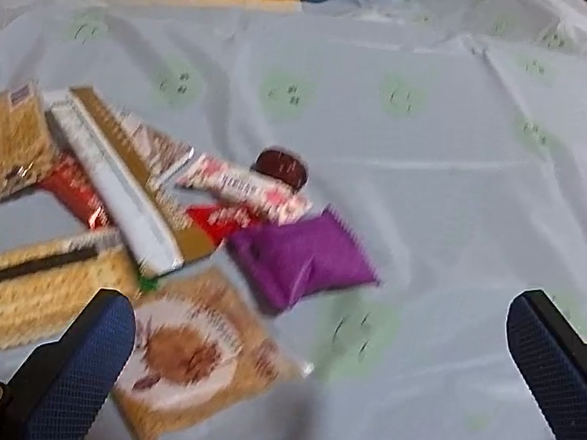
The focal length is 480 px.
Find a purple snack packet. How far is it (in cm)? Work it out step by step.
Pixel: (289, 262)
Edge pixels: (245, 274), (356, 242)
Apparent size = sqrt((356 - 245)^2 + (274 - 242)^2) = 116 px
Actual size: about 6.0 cm
Depth = focal length * actual size / apparent size = 480 * 6.0 / 116 = 24.8 cm
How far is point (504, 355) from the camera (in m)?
0.22
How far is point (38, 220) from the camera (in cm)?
24.5
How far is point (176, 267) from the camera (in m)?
0.24
